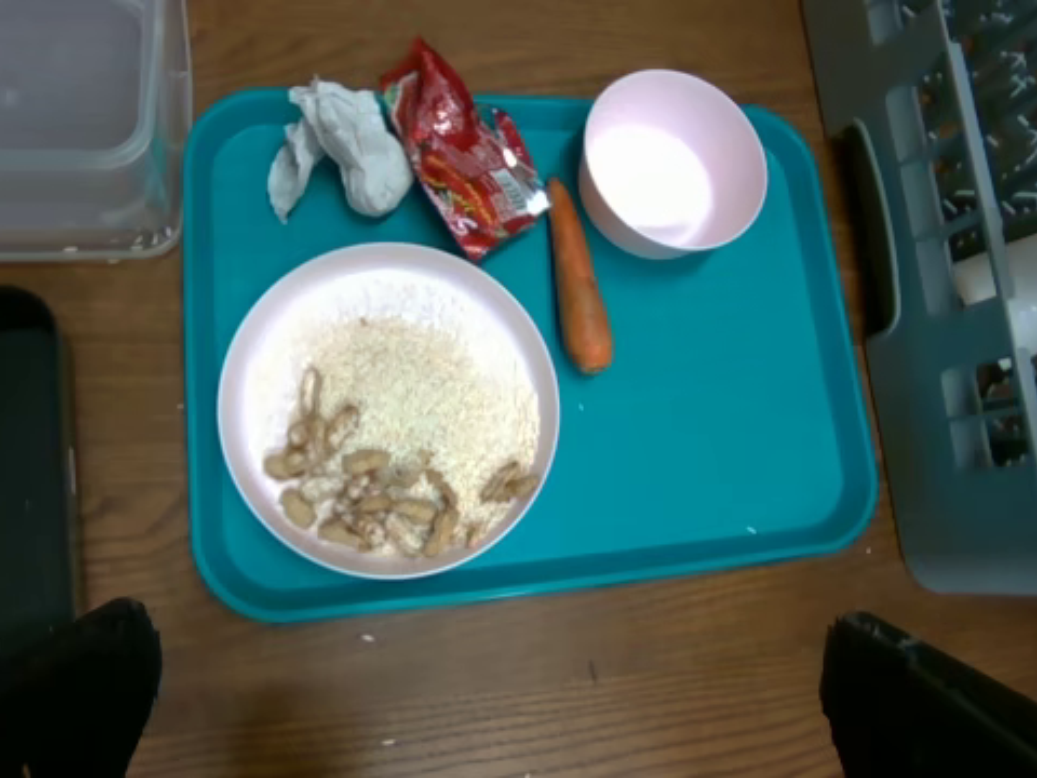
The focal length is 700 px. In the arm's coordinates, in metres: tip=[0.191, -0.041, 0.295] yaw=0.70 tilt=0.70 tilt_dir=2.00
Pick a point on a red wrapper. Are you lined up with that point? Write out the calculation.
Red wrapper: pixel (469, 154)
Spot straight below the gripper: (369, 564)
Gap right in the picture ≈ 0.049 m
Gap up in the picture ≈ 0.244 m
Picture right, in the arm's axes = (cos(yaw), sin(yaw)) = (cos(0.70), sin(0.70)) = (0.765, 0.644)
Picture up, in the arm's axes = (-sin(yaw), cos(yaw)) = (-0.644, 0.765)
Move = gap right × picture right + gap up × picture up = 0.049 × (0.765, 0.644) + 0.244 × (-0.644, 0.765) = (-0.120, 0.218) m
New position = tip + move = (0.191, -0.041) + (-0.120, 0.218) = (0.071, 0.177) m
Length of the move = √((-0.120)² + 0.218²) = 0.249 m
Lined up (within 0.02 m)? 0.249 ≥ 0.02, so no
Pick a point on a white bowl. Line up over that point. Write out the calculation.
White bowl: pixel (305, 290)
Spot straight below the gripper: (369, 564)
Gap right in the picture ≈ -0.042 m
Gap up in the picture ≈ 0.148 m
Picture right, in the arm's axes = (cos(yaw), sin(yaw)) = (cos(0.70), sin(0.70)) = (0.765, 0.644)
Picture up, in the arm's axes = (-sin(yaw), cos(yaw)) = (-0.644, 0.765)
Move = gap right × picture right + gap up × picture up = -0.042 × (0.765, 0.644) + 0.148 × (-0.644, 0.765) = (-0.127, 0.086) m
New position = tip + move = (0.191, -0.041) + (-0.127, 0.086) = (0.064, 0.045) m
Length of the move = √((-0.127)² + 0.086²) = 0.153 m
Lined up before moving (within 0.02 m)? 0.153 ≥ 0.02, so no
